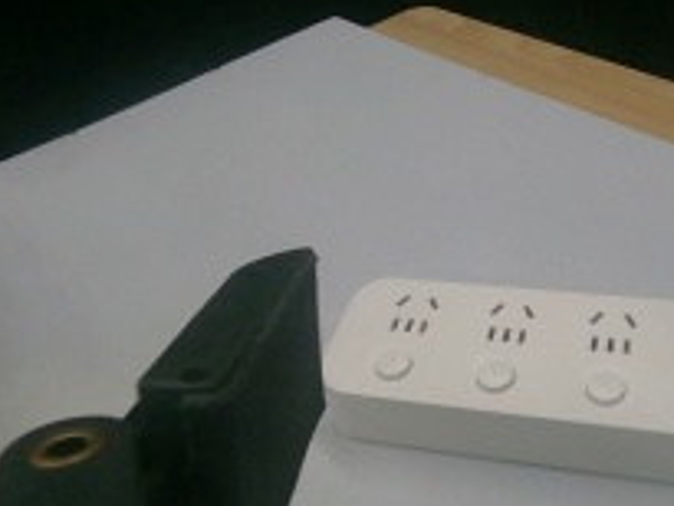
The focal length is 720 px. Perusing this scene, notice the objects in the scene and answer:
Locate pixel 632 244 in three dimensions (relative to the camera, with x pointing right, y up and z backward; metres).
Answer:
(0.155, 0.004, -0.355)

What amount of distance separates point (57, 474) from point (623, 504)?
239mm

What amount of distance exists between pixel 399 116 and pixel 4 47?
0.411 metres

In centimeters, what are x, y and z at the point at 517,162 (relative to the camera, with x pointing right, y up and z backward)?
(11.2, 5.6, -43.2)

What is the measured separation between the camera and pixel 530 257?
36.4 cm

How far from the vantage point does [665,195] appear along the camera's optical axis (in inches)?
14.86

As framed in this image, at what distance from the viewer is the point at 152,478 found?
0.071 metres

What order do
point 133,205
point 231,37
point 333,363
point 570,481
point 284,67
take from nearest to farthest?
point 570,481
point 333,363
point 133,205
point 284,67
point 231,37

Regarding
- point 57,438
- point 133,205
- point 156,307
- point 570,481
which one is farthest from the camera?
point 133,205

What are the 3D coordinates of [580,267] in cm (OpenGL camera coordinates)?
(12.4, -0.7, -35.0)

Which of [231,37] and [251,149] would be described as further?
[231,37]

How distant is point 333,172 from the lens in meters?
0.464

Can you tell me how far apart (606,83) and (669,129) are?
7.6 centimetres

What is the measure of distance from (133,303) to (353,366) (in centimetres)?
16.1

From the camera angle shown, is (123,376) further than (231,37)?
No

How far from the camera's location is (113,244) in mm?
451

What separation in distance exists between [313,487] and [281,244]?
6.43 inches

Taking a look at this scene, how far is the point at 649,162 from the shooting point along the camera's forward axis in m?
0.403

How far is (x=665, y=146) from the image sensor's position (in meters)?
0.411

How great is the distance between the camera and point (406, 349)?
292 mm

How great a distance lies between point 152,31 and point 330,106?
0.348 m

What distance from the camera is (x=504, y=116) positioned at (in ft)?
1.566

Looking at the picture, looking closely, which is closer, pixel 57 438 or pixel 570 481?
pixel 57 438
